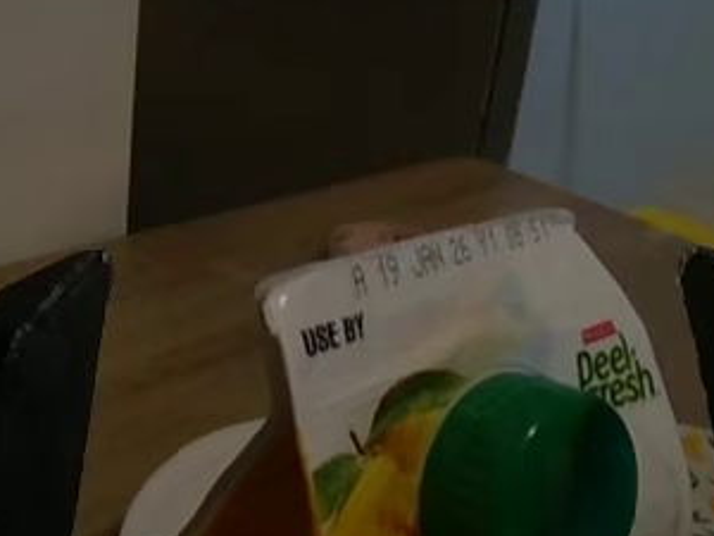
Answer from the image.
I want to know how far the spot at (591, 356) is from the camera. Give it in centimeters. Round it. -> Close to 14 cm.
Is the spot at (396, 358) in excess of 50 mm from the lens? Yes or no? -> yes
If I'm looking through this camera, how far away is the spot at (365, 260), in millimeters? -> Around 115 mm.
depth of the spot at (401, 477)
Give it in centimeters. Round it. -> Close to 11 cm.
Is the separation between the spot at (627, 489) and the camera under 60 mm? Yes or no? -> no
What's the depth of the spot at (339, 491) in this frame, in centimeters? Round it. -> I'd say 11 cm.
